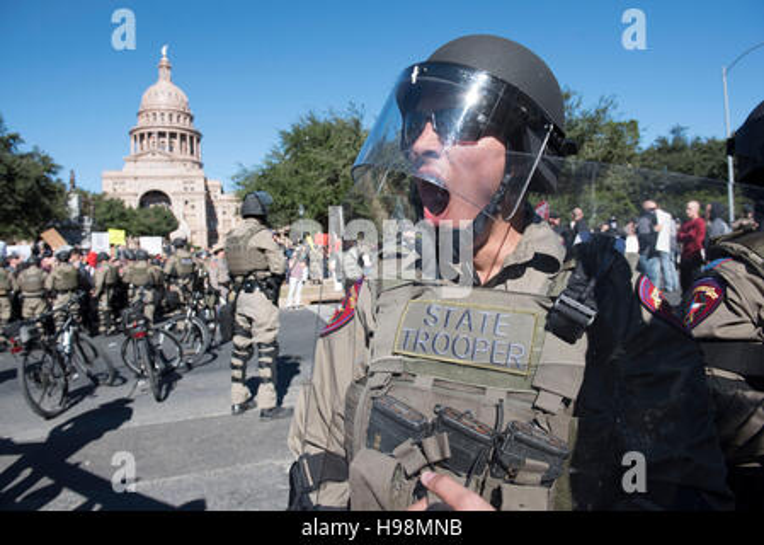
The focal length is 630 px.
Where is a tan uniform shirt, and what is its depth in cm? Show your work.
Position in the image: (550, 384)
Edges: (315, 367), (706, 394)
Apparent size = sqrt((706 - 315)^2 + (394 - 367)^2) = 392 px
Real size ≈ 51.2 cm
Distance from the camera = focal length * real size / apparent size = 630 * 51.2 / 392 = 82.3 cm
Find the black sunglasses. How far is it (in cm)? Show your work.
Position in the image: (444, 125)
Edges: (404, 126), (489, 123)
Apparent size = sqrt((489 - 404)^2 + (126 - 123)^2) = 85 px
Real size ≈ 13.5 cm
Distance from the camera = focal length * real size / apparent size = 630 * 13.5 / 85 = 100.1 cm
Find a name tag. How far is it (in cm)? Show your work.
Position in the image: (468, 334)
Edges: (399, 326), (536, 341)
Apparent size = sqrt((536 - 399)^2 + (341 - 326)^2) = 138 px
Real size ≈ 20.6 cm
Distance from the camera = focal length * real size / apparent size = 630 * 20.6 / 138 = 94.0 cm
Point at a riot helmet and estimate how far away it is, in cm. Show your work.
Position in the image: (467, 133)
Edges: (361, 193), (555, 79)
Apparent size = sqrt((555 - 361)^2 + (193 - 79)^2) = 225 px
Real size ≈ 36.2 cm
Distance from the camera = focal length * real size / apparent size = 630 * 36.2 / 225 = 101.4 cm
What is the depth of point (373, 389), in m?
0.925
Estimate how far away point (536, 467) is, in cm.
78.6
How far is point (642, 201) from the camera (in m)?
0.818
